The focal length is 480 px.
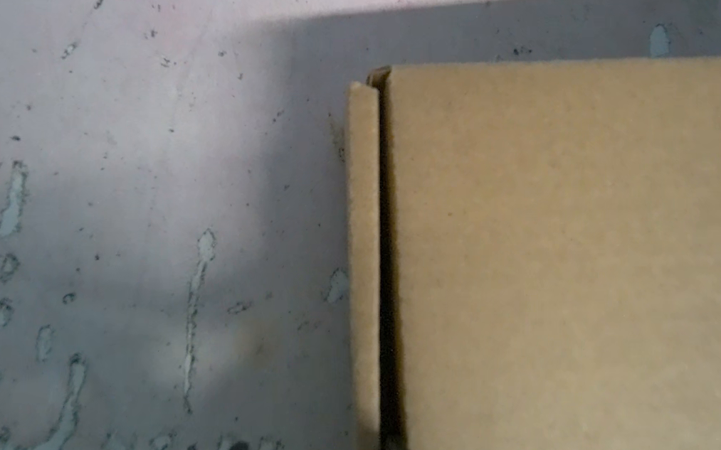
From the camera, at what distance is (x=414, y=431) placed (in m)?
0.11

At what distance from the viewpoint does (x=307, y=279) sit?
5.19 inches

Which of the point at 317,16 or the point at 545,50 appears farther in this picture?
the point at 545,50

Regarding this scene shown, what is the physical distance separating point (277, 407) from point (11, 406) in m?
0.06

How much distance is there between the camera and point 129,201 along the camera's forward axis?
0.12 metres

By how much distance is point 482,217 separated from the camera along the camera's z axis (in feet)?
0.38

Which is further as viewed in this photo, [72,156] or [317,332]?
[317,332]

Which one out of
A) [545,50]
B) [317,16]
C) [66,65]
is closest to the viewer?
[66,65]

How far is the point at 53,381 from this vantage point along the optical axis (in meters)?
0.11

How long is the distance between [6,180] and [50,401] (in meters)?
0.05

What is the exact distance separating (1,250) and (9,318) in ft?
0.05

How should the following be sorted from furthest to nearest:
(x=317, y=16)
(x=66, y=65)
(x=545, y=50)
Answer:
(x=545, y=50) > (x=317, y=16) > (x=66, y=65)

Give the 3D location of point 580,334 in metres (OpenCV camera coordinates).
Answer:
(0.050, 0.023, 0.118)

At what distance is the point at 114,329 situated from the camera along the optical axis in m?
0.11

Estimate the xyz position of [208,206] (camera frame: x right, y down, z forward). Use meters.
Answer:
(-0.041, -0.005, 0.122)

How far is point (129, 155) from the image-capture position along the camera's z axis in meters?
0.12

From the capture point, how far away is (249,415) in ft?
0.41

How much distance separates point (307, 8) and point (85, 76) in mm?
63

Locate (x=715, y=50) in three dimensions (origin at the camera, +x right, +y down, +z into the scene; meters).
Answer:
(0.135, -0.064, 0.195)

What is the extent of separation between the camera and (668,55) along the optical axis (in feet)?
0.61

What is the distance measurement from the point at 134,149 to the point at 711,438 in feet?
0.50

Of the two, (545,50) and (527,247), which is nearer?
(527,247)

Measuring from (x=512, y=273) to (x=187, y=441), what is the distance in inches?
3.43
